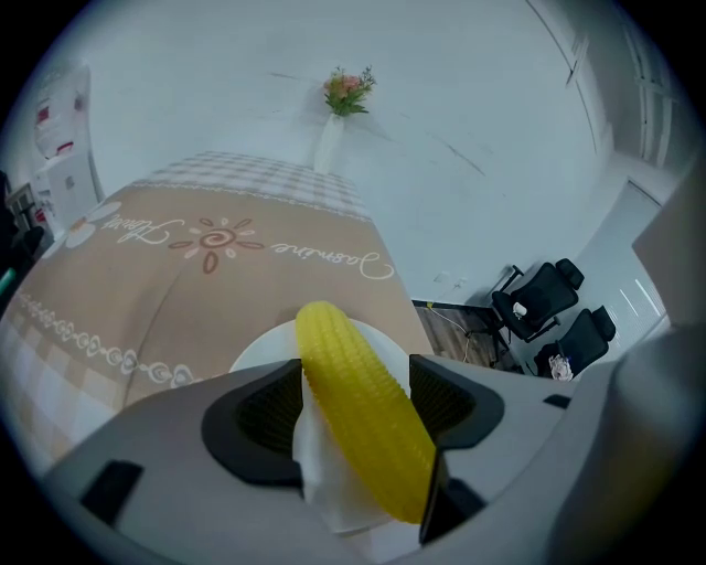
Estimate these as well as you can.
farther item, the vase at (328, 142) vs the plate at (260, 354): vase
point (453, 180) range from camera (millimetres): 634
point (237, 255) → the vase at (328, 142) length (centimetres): 52.1
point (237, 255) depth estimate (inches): 6.5
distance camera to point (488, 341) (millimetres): 1335
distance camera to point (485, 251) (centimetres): 99.3
